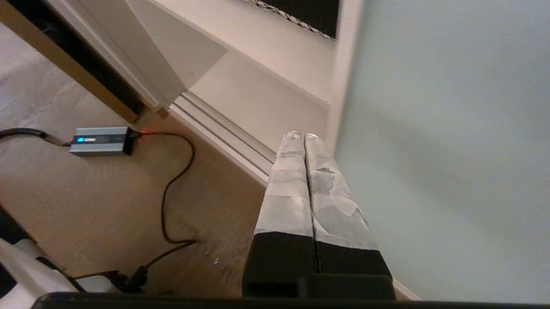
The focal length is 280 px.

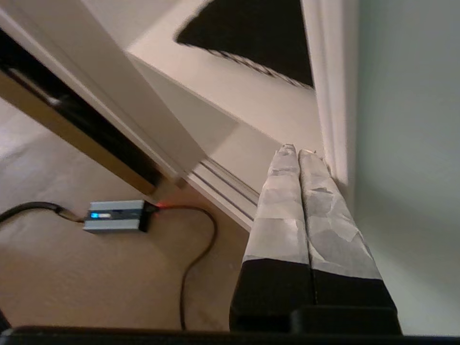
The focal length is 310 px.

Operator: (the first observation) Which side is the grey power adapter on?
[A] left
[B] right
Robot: A
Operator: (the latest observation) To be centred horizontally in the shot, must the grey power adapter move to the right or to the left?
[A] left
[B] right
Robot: B
